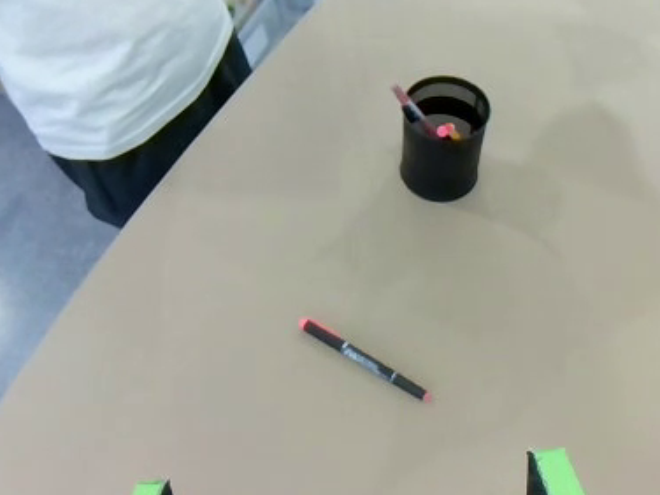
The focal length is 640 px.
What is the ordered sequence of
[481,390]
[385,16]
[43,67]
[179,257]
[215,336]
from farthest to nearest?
1. [385,16]
2. [43,67]
3. [179,257]
4. [215,336]
5. [481,390]

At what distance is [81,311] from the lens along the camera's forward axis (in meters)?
0.62

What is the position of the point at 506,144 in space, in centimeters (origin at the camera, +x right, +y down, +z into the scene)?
(19.3, -11.5, 68.0)

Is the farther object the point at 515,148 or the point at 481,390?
the point at 515,148

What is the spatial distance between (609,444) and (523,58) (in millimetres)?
471

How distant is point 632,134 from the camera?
680 mm

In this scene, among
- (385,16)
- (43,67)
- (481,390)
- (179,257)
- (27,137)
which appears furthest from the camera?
(27,137)

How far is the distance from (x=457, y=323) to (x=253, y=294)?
196 millimetres

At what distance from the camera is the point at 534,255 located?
611 mm

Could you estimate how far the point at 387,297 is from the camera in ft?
1.97

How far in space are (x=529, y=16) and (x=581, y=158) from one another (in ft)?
0.79

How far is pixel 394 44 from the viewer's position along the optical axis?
0.77 meters

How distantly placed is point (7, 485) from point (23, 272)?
1.39m

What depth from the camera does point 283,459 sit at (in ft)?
1.74

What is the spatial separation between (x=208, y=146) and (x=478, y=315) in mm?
351

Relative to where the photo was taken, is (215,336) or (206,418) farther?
(215,336)

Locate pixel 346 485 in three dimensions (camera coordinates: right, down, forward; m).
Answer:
(0.014, 0.202, 0.516)

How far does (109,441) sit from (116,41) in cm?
48.5

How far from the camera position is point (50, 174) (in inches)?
76.63

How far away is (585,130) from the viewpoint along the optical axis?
684mm

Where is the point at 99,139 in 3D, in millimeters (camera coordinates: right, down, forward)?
(-318, -153, 835)

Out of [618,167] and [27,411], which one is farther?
[618,167]

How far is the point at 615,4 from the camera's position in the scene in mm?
795
